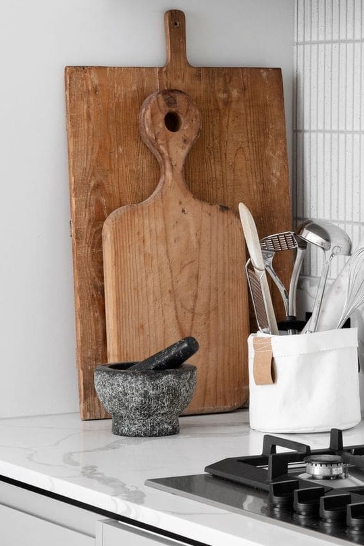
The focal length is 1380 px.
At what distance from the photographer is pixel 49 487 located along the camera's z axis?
1.86 metres

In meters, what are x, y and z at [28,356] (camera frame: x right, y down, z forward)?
(-0.26, 0.14, 2.31)

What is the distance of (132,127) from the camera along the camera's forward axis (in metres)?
2.32

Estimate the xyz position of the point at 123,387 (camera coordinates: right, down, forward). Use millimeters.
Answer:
(-89, 174, 2106)

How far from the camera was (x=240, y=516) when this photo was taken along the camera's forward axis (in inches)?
64.0

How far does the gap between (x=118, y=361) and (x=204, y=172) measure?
1.21ft

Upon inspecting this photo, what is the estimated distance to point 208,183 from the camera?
238 cm

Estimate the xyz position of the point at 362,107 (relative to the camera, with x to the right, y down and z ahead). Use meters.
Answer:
(0.30, -0.28, 2.32)

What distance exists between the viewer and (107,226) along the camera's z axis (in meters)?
2.26

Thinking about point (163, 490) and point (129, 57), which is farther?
point (129, 57)

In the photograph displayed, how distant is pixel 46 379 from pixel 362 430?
54 cm

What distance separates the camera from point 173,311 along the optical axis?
230cm

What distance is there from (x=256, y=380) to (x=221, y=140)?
482 mm

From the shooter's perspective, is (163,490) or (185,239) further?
(185,239)

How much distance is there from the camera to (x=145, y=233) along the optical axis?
7.48 feet

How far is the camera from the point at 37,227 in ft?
7.54

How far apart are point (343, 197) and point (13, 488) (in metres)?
0.78

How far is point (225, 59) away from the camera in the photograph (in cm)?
244

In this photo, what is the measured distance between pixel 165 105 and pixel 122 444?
59 centimetres

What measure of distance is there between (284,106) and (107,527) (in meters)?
0.98
